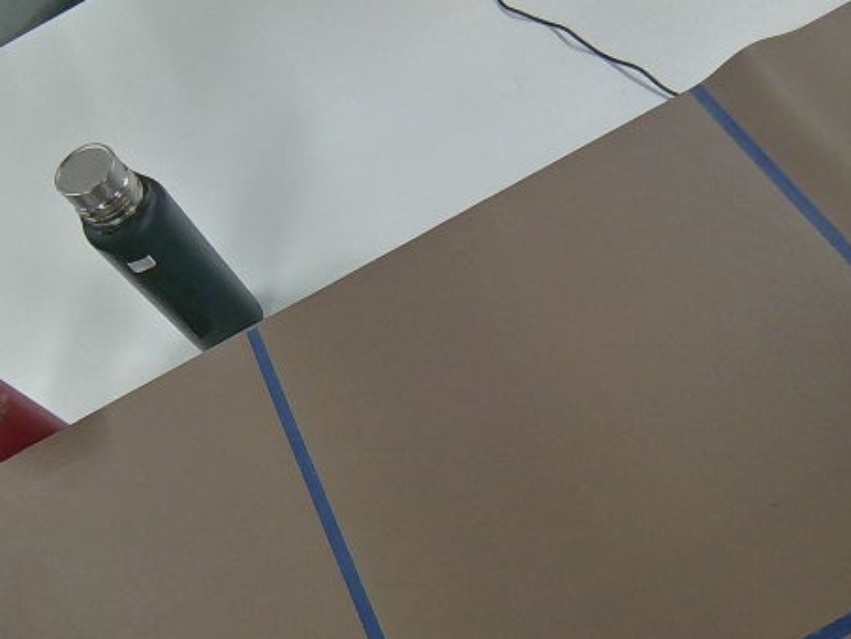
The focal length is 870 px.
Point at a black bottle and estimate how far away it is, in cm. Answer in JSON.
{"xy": [134, 224], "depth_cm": 65.2}
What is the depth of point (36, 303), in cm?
89.6
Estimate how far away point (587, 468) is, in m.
0.57
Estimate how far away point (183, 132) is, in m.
0.96
